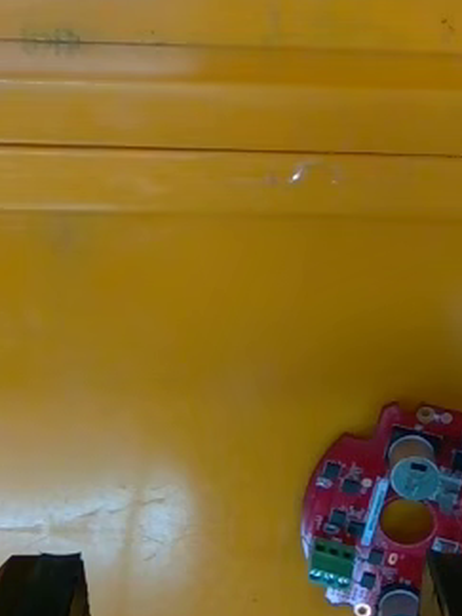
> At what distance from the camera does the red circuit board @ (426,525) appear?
276mm
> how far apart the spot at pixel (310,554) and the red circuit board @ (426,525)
43mm
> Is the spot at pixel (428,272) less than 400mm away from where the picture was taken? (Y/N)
Y
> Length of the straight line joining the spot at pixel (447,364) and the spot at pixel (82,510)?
141mm
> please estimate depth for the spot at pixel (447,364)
260mm
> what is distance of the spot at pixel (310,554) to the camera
276mm
